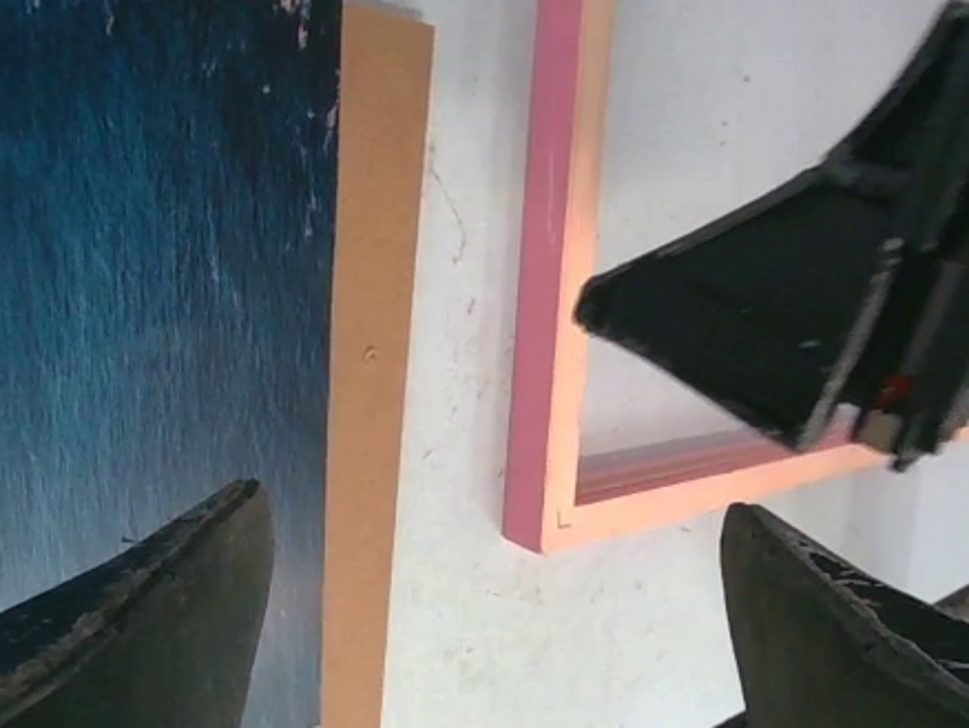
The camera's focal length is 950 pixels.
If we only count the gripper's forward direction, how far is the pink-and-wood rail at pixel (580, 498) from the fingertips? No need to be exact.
5 in.
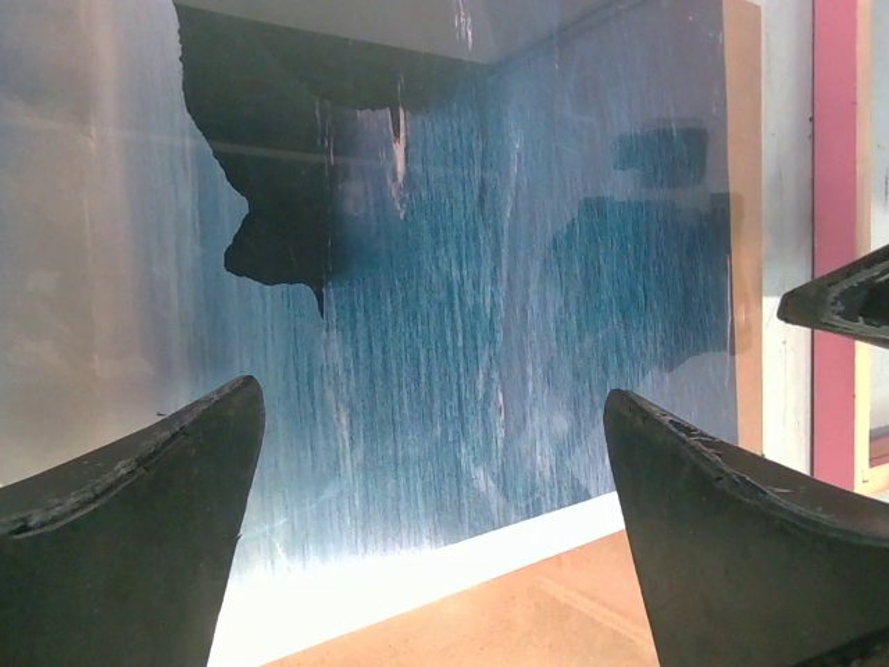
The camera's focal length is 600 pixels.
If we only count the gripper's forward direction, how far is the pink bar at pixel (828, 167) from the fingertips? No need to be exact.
7 in.
